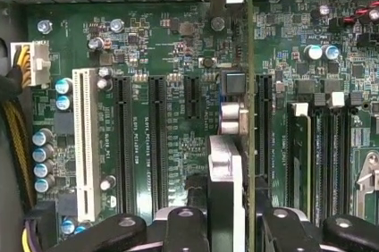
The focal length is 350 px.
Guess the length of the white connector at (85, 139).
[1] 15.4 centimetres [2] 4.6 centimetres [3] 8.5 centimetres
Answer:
[3] 8.5 centimetres
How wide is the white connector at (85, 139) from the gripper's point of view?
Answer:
1.3 centimetres
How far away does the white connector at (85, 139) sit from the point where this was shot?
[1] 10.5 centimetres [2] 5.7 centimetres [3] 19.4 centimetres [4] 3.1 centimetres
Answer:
[3] 19.4 centimetres
